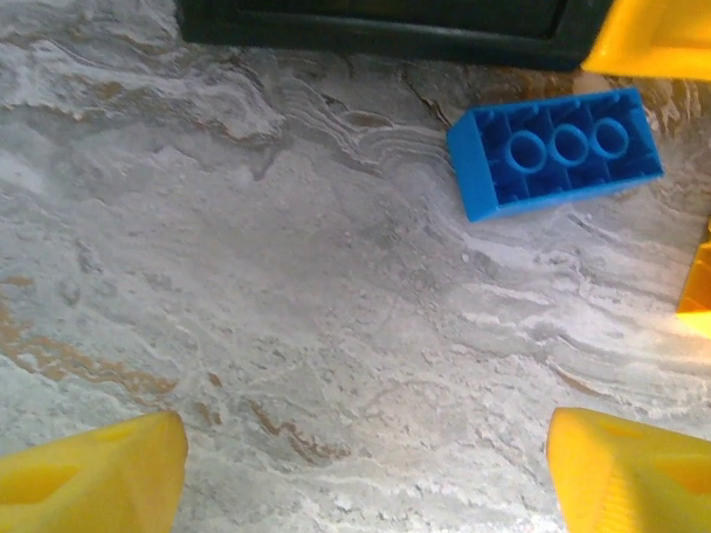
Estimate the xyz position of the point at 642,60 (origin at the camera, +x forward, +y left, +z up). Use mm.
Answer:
(141, -90, 65)

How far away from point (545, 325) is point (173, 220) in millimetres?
127

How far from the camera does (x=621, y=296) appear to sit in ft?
0.545

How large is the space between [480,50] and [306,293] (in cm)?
8.9

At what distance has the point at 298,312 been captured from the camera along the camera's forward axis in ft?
0.463

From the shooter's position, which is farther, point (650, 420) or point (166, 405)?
point (650, 420)

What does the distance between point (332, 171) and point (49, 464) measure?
108 millimetres

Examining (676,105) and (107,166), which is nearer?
(107,166)

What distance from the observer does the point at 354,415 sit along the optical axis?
5.52 inches

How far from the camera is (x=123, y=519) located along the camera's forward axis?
72 mm

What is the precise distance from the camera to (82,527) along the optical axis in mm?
62

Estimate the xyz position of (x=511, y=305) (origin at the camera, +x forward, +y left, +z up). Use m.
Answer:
(0.156, -0.053, -0.013)

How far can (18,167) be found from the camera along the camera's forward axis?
0.131 meters

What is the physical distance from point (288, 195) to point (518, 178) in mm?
72

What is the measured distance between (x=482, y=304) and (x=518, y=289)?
1.5 cm

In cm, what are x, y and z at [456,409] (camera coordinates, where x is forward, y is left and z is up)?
(14.7, -3.2, -4.6)

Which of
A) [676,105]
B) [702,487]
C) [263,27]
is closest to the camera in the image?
[702,487]

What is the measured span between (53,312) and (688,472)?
14.8 centimetres

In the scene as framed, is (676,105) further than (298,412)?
Yes

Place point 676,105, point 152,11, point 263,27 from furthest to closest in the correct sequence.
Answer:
1. point 676,105
2. point 152,11
3. point 263,27

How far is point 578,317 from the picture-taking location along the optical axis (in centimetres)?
16.1

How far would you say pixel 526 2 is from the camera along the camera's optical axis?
0.128m

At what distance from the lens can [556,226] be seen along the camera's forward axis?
0.165 metres
